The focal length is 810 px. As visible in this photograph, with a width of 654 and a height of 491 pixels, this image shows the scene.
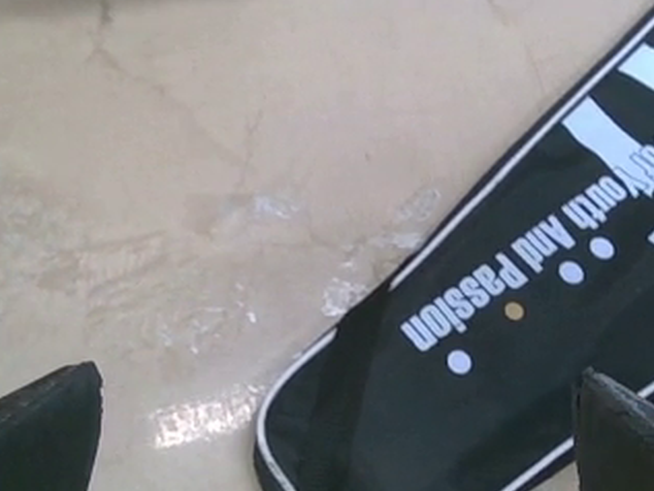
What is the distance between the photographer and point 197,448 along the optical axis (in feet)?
1.167

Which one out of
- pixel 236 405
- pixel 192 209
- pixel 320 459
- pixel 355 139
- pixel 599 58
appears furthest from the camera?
pixel 599 58

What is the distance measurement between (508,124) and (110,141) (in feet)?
0.700

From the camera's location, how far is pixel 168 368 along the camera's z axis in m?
0.366

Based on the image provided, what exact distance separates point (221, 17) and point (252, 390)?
0.200 meters

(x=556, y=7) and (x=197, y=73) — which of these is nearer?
(x=197, y=73)

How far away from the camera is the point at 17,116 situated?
393 millimetres

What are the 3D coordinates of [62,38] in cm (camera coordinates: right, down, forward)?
(-13.2, -10.4, 41.2)

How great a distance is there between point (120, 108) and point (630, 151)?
0.881ft

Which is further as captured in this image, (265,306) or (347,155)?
(347,155)

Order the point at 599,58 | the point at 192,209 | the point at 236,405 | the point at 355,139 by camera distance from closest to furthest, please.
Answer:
the point at 236,405
the point at 192,209
the point at 355,139
the point at 599,58

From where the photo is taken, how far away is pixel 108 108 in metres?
0.404

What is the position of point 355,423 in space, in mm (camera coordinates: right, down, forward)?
(12, 76, 340)

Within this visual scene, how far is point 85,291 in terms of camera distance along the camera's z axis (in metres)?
0.371

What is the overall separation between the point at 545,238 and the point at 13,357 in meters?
0.252

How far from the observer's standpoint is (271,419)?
0.343 meters

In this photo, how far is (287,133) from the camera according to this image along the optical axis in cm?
41.8

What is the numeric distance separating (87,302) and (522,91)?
26.3 cm

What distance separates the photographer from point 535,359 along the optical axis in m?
0.362

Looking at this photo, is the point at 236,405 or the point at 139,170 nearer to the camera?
the point at 236,405

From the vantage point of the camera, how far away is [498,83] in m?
0.456

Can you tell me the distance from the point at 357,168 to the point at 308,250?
54 mm

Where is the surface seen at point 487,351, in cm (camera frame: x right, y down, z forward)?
(7.3, 4.8, 35.9)
